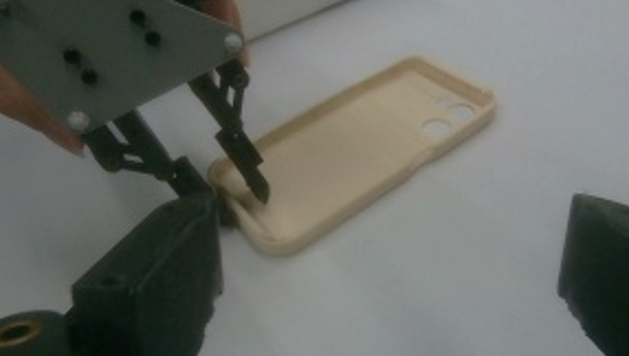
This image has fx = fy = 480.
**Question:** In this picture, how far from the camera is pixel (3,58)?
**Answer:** 16.9 cm

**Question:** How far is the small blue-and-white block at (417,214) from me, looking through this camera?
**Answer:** no small blue-and-white block in view

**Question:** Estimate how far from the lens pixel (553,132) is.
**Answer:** 27.0 cm

